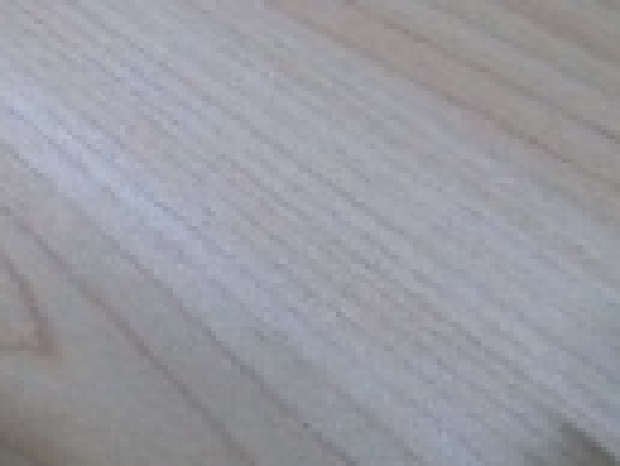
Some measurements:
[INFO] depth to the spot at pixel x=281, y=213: 12 cm
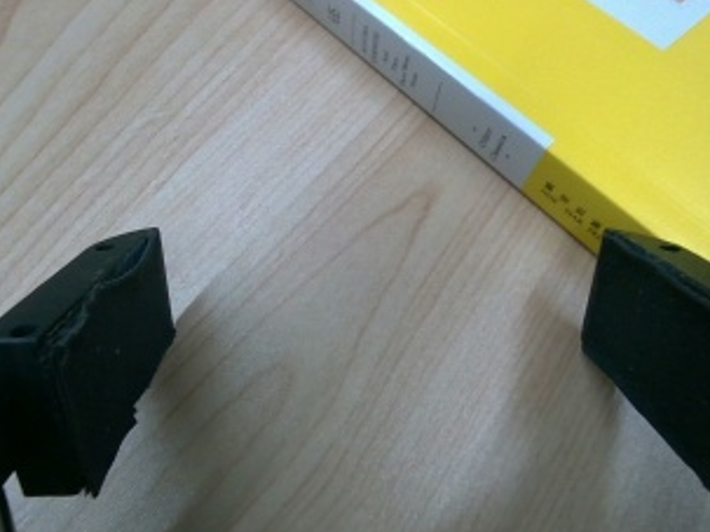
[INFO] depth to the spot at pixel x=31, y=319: 6 cm
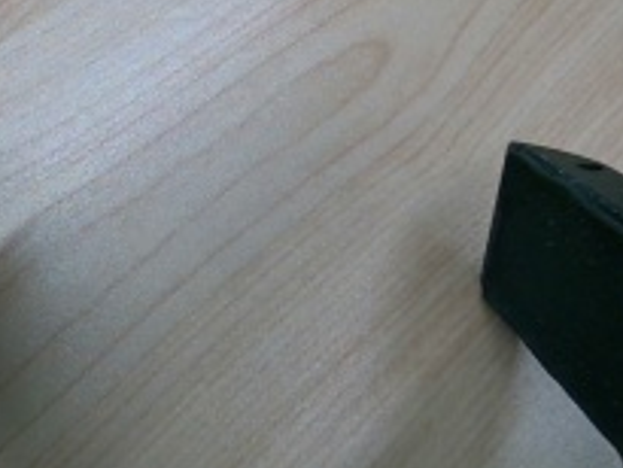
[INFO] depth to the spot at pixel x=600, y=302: 8 cm
